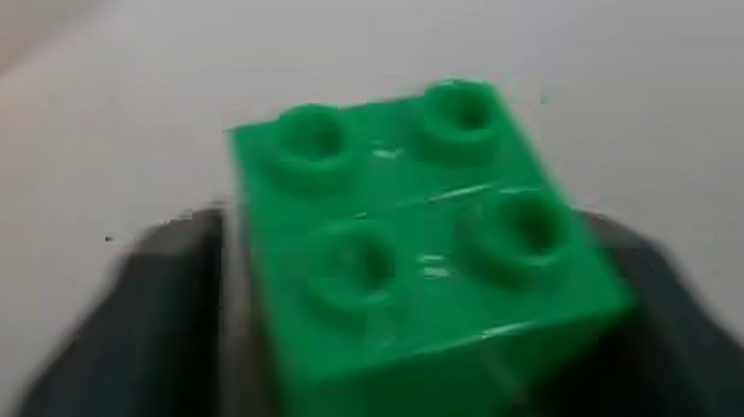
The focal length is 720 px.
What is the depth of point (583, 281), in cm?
7.0
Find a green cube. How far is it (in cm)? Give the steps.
Position in the image: (427, 276)
Edges: (264, 318), (603, 256)
Span in pixels = √((603 − 264)² + (318 − 256)²) = 345 px
Actual span ≈ 3.5 cm
Distance from the camera = focal length × actual span ÷ span in pixels = 720 × 3.5 ÷ 345 = 7.3 cm
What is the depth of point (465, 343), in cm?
6.5
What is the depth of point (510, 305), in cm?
6.8
